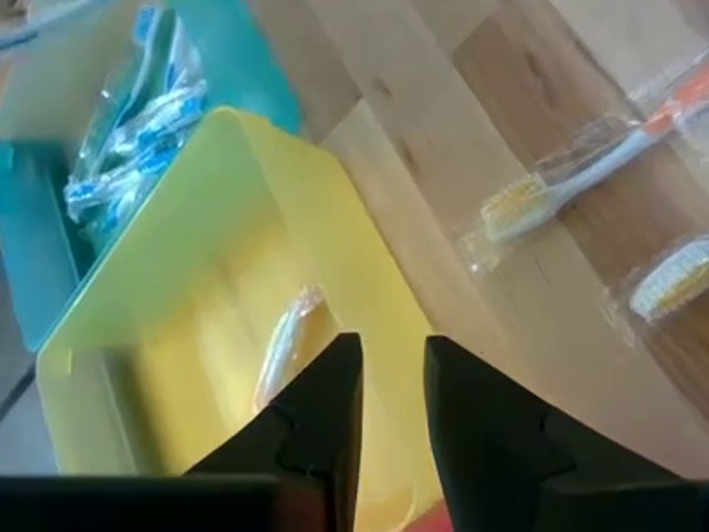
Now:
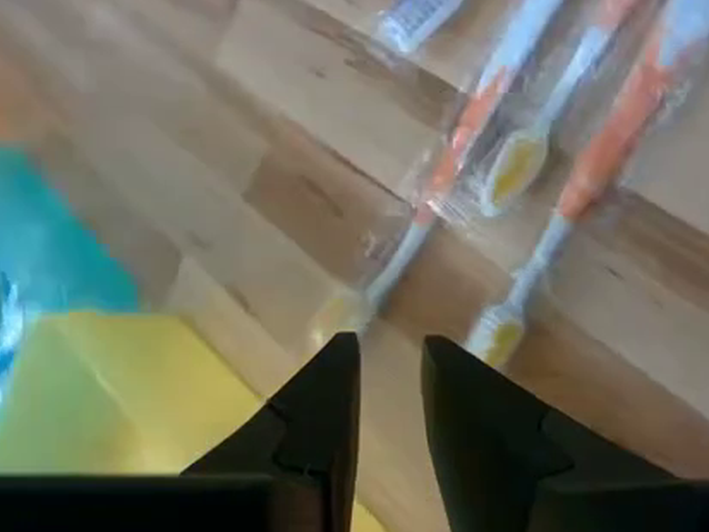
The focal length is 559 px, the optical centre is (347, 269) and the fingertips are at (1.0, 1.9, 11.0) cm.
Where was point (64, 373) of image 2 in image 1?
[232, 166]
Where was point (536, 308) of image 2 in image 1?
out of view
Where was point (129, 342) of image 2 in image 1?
[289, 165]
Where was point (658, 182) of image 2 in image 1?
out of view
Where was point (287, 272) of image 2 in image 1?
[472, 145]
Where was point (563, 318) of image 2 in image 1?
out of view
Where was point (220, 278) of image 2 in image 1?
[392, 131]
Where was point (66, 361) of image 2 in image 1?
[240, 156]
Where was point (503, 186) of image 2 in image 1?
out of view
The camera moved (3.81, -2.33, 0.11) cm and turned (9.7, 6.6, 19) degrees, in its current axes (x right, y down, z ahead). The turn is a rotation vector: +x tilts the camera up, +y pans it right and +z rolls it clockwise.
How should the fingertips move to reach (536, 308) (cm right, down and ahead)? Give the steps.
Match in image 1: out of view, so can't triangulate
Depth by eye ≈ 18.8 cm
Right of the camera = (x − centre x) × depth ÷ focal length = (536 − 347) × 18.8 ÷ 559 = 6.4 cm
Down from the camera = (y − centre y) × depth ÷ focal length = (308 − 269) × 18.8 ÷ 559 = 1.3 cm
From the fingertips = (right, down, depth) − fingertips = (6.4, 1.3, 18.8) − (1.0, 1.9, 11.0) = (5.4, -0.6, 7.8) cm
Would closing now pinch that exact spot? no
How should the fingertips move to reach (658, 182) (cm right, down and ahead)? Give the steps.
Match in image 1: out of view, so can't triangulate
Depth by eye ≈ 16.6 cm
Right of the camera = (x − centre x) × depth ÷ focal length = (658 − 347) × 16.6 ÷ 559 = 9.2 cm
Down from the camera = (y − centre y) × depth ÷ focal length = (182 − 269) × 16.6 ÷ 559 = -2.6 cm
From the fingertips = (right, down, depth) − fingertips = (9.2, -2.6, 16.6) − (1.0, 1.9, 11.0) = (8.2, -4.5, 5.6) cm
Would closing now pinch that exact spot? no
